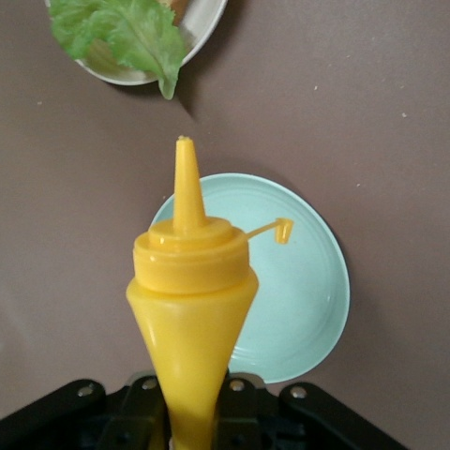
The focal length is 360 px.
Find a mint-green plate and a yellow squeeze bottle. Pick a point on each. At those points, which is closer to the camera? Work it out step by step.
Mint-green plate: at (296, 318), depth ≈ 33.0 cm
Yellow squeeze bottle: at (192, 290), depth ≈ 10.8 cm
Comparison: 10.8 < 33.0
Answer: yellow squeeze bottle
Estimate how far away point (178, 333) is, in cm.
10.6
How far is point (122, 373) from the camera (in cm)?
44.6
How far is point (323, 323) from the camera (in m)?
0.314
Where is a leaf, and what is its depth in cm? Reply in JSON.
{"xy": [144, 41], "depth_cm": 30.7}
